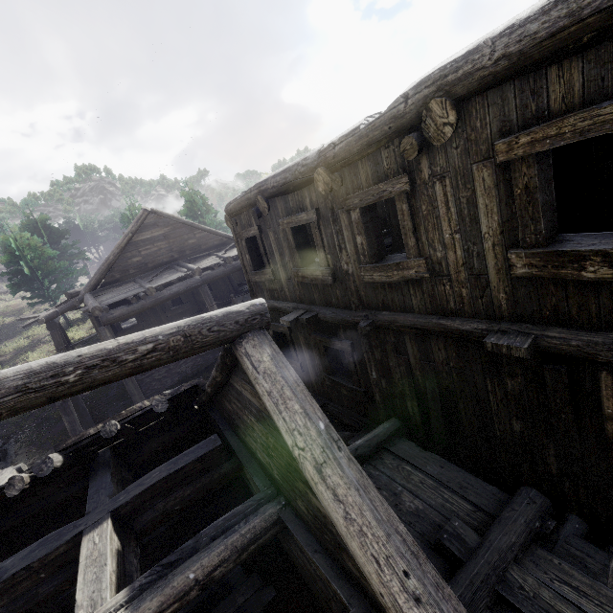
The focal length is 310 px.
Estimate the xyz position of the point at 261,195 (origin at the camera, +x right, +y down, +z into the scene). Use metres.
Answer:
(-1.00, -2.48, 6.88)

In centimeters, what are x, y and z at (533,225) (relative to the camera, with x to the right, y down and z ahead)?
(228, -81, 307)

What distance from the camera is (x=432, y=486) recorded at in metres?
4.41

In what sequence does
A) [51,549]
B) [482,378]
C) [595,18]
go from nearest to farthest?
[595,18], [482,378], [51,549]

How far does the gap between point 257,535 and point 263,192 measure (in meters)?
6.18

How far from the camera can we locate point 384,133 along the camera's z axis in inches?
155

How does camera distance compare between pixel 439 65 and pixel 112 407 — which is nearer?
pixel 439 65

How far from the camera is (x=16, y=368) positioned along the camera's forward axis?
293cm

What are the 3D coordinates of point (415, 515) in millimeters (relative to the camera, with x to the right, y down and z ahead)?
(1422, 2737, 4008)

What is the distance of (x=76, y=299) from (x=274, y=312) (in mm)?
15358

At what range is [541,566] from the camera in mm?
3160

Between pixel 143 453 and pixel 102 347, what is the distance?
5667mm

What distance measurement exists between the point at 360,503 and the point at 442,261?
3011mm

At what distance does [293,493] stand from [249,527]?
32.9 inches

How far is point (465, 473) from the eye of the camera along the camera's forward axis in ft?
14.7

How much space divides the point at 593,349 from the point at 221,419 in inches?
246

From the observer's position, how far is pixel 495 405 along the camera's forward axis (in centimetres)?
423

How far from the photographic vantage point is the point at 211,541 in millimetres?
4133

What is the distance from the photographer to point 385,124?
3.85 m

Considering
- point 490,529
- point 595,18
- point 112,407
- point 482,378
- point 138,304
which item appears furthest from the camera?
point 112,407

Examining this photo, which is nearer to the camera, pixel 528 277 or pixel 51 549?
pixel 528 277

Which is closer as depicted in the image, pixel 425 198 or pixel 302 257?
pixel 425 198

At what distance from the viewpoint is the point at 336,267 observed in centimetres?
586
